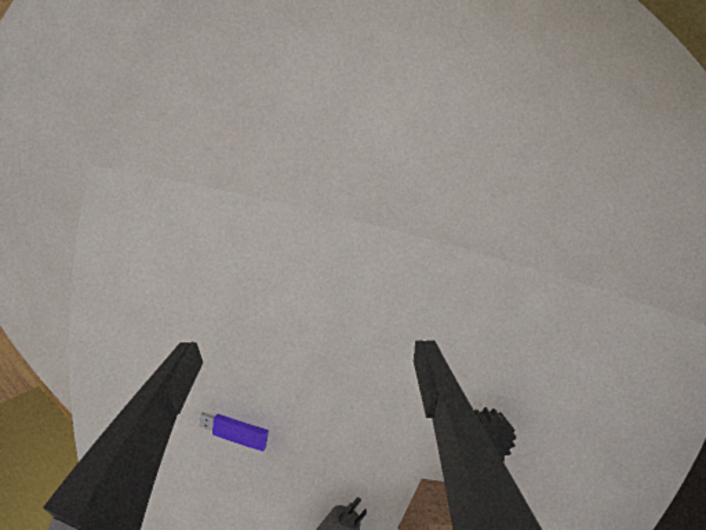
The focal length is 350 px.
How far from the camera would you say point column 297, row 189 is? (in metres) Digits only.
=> 0.220
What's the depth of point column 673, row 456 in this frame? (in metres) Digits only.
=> 0.215
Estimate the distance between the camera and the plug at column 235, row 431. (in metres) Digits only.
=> 0.223
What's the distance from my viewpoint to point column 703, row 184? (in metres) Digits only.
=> 0.199
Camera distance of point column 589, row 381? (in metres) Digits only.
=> 0.216
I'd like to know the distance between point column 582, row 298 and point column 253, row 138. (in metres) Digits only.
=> 0.261
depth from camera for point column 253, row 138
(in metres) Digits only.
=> 0.219
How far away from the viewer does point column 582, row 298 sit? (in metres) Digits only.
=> 0.213
